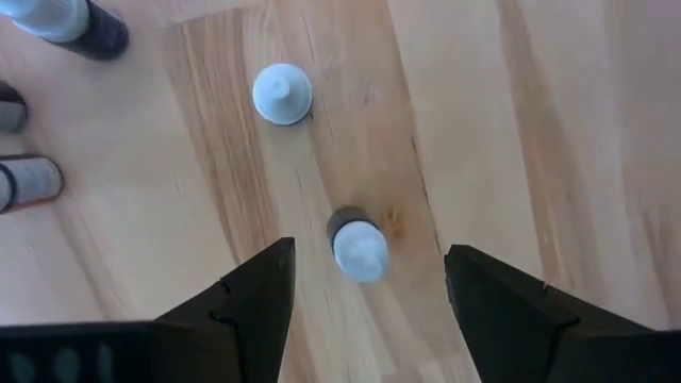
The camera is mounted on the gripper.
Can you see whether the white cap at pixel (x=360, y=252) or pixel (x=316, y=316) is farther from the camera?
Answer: Pixel (x=316, y=316) is further.
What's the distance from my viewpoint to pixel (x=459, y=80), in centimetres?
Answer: Looks like 14.2 centimetres.
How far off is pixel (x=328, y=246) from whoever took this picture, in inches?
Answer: Roughly 5.7 inches.
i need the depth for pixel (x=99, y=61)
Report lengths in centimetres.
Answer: Pixel (x=99, y=61) sits about 12.2 centimetres away.
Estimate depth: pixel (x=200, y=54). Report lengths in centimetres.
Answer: It's about 12.6 centimetres away.
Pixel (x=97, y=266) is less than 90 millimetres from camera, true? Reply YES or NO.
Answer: NO
